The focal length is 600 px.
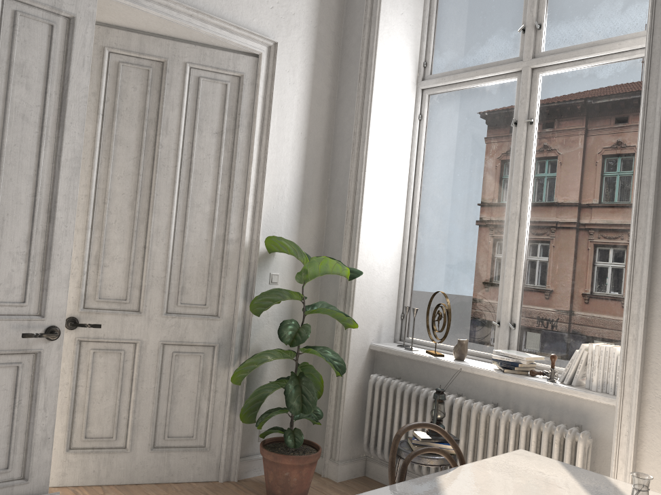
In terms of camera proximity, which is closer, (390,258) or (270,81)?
(270,81)

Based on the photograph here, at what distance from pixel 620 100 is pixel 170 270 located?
2.88m

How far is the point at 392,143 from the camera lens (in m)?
4.36

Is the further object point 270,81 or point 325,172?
point 325,172

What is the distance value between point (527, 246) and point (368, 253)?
1067 mm

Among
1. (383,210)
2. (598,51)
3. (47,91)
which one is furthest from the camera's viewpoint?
(383,210)

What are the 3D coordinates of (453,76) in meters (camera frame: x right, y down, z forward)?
(0.87, -1.21, 4.28)

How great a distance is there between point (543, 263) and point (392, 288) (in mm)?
1134

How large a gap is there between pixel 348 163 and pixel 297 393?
1.66 m

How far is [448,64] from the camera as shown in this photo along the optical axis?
438 cm

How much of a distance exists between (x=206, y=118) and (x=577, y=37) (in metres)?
2.36

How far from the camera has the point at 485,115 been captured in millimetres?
4114

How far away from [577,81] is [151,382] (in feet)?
10.5

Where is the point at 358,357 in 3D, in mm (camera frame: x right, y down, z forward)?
(195, 771, 4219)

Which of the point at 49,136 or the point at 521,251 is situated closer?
the point at 49,136

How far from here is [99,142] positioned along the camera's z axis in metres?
3.67

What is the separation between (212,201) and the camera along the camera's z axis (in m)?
3.91

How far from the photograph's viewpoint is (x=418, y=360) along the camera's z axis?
398 cm

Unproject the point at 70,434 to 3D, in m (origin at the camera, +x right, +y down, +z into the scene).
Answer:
(-1.57, 1.13, 3.63)

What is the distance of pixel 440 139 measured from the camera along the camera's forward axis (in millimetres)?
4376

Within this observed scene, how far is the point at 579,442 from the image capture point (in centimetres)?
305

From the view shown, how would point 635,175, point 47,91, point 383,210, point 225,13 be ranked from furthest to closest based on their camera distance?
point 383,210
point 225,13
point 47,91
point 635,175

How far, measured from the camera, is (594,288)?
11.4ft
